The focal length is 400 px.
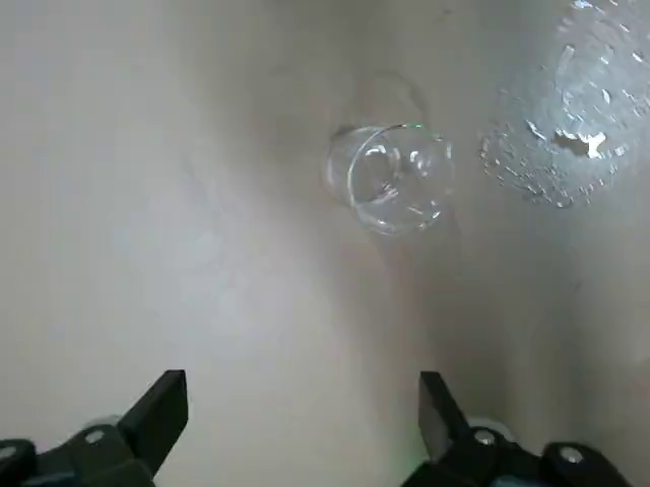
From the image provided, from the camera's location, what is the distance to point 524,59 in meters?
0.43

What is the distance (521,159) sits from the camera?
18.54 inches

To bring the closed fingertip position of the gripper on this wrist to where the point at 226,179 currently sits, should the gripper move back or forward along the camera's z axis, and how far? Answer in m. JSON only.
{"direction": "forward", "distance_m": 0.258}

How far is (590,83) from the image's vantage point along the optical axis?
0.46 m

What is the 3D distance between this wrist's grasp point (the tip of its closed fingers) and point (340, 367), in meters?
0.37

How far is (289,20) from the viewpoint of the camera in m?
0.38

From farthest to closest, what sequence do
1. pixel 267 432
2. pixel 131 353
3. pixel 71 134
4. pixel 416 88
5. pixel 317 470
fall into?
pixel 317 470
pixel 267 432
pixel 131 353
pixel 416 88
pixel 71 134

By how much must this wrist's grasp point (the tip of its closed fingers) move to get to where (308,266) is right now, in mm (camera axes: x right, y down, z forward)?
(-13, -31, 304)

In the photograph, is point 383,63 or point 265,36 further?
point 383,63

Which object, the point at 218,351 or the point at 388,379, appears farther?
the point at 388,379

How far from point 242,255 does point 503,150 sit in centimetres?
32.8

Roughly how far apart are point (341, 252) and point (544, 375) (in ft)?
1.24

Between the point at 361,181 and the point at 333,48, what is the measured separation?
138 millimetres

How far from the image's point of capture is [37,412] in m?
0.45

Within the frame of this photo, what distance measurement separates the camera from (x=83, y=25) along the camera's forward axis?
0.35m

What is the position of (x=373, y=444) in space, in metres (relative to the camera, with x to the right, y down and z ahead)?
(0.066, 0.280, 0.559)

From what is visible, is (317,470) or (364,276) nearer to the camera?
(364,276)

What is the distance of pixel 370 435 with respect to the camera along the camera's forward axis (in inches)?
21.77

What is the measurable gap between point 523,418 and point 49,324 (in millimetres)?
653

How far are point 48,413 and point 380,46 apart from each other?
55.3 cm

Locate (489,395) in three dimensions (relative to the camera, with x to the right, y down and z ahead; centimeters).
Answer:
(23.7, 21.4, 57.2)

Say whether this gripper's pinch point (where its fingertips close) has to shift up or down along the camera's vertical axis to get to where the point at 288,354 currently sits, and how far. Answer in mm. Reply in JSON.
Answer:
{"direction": "down", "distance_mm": 81}

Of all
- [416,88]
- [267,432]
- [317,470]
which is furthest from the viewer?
[317,470]

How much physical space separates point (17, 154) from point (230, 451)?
0.42 m

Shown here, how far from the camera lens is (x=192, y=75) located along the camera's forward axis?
1.244 ft

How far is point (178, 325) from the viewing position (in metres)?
0.45

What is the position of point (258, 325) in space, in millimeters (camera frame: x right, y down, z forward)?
(-81, 91, 470)
